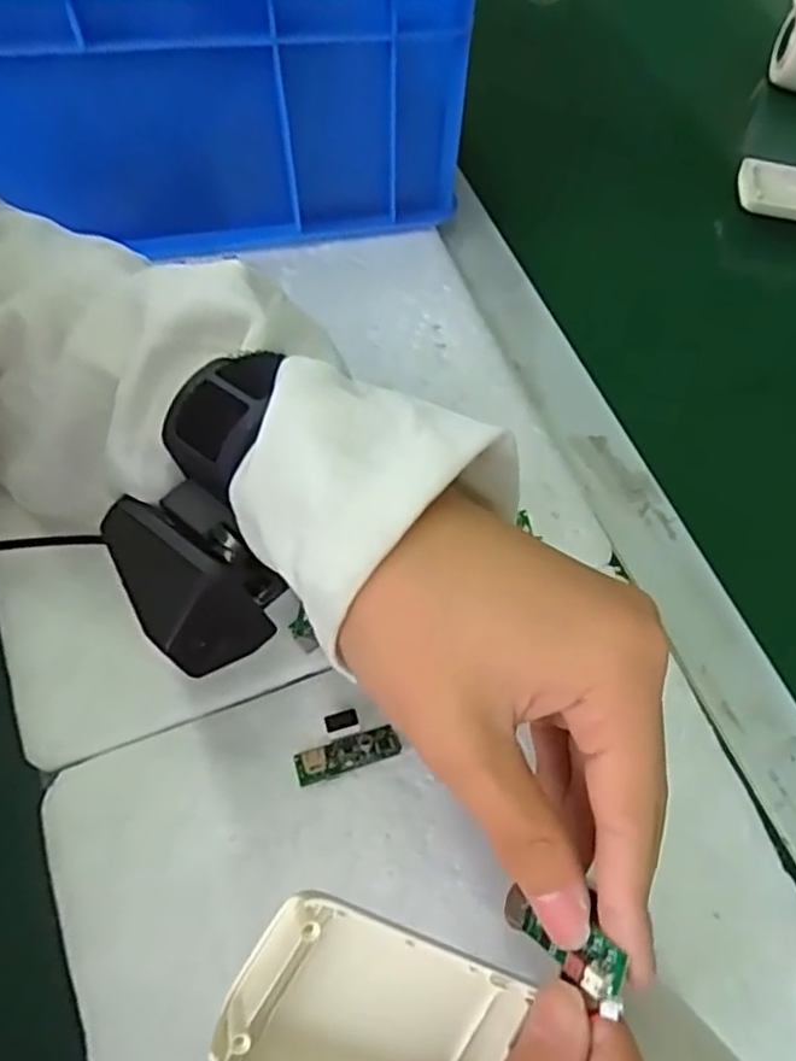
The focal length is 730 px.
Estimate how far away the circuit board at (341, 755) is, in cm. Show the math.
Edge pixels: (296, 773), (398, 735)
Actual span ~ 4.2 cm
Span in the image = sqrt((398 - 296)**2 + (773 - 735)**2) = 109 px
Depth = focal length * actual span / span in the image = 730 * 4.2 / 109 = 28.1 cm
